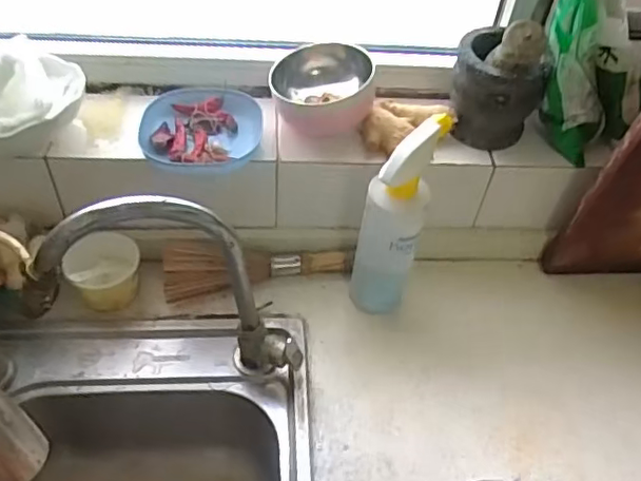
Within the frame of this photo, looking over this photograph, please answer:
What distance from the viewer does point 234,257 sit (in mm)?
539

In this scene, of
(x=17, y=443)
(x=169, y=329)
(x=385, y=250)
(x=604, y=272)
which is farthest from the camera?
(x=604, y=272)

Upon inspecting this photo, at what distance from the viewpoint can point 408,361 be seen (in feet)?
2.318

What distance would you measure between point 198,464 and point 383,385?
0.836 feet

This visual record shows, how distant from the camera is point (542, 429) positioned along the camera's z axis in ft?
2.158

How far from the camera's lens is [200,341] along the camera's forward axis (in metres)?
0.709

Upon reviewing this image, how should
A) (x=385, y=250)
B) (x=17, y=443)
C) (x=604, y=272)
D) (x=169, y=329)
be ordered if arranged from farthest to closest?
(x=604, y=272)
(x=169, y=329)
(x=385, y=250)
(x=17, y=443)

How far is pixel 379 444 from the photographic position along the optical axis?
63.1 cm

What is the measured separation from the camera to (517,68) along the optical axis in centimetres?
64.5

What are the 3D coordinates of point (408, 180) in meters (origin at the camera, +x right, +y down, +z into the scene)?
(0.086, -0.058, 0.595)

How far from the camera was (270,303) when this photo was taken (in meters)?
0.727

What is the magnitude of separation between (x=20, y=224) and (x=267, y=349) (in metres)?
0.315

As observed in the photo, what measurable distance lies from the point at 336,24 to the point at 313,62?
46.0 cm

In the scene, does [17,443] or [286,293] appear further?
[286,293]

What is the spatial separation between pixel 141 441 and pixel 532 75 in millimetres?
616

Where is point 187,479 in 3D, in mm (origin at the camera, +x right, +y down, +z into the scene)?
(-163, 292, 748)

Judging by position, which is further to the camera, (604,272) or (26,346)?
(604,272)

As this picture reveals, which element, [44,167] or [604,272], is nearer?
[44,167]

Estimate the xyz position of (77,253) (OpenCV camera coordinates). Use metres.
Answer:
(-0.282, 0.015, 0.708)

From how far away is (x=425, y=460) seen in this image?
0.620 m

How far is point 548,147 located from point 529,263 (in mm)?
166

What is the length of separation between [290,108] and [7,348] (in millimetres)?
414

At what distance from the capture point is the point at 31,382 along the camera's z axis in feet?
2.169
